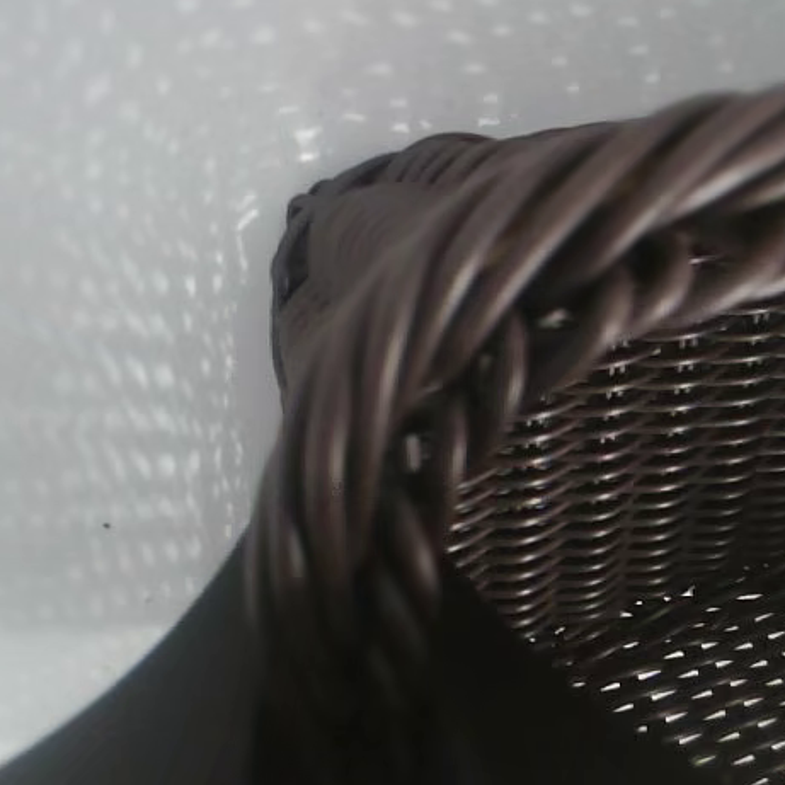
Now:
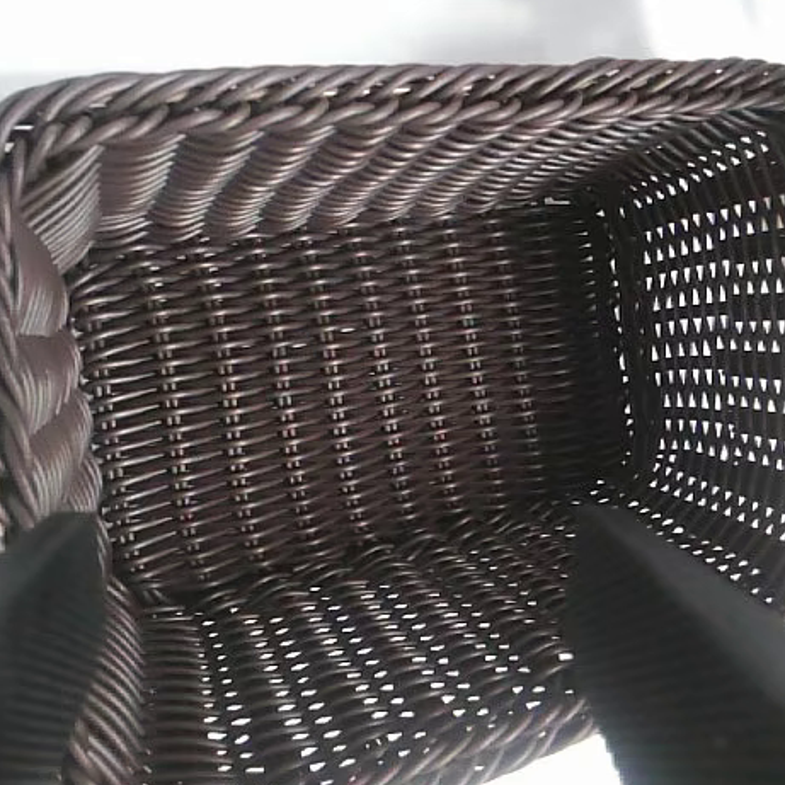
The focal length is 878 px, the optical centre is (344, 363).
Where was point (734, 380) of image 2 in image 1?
out of view
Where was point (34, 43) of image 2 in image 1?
out of view
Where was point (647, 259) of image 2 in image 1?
out of view
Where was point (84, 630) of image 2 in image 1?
on the gripper
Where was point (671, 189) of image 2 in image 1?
out of view
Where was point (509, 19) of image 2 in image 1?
out of view
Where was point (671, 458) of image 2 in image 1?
out of view
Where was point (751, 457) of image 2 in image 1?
out of view
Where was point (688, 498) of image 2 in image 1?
out of view
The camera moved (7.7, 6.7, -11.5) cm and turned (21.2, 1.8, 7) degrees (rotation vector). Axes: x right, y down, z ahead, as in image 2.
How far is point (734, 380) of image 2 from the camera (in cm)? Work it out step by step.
In image 1: out of view, so can't triangulate
Depth by eye ≈ 33.6 cm
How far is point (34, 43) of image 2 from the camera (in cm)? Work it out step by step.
In image 1: out of view, so can't triangulate
Depth by eye ≈ 28.6 cm
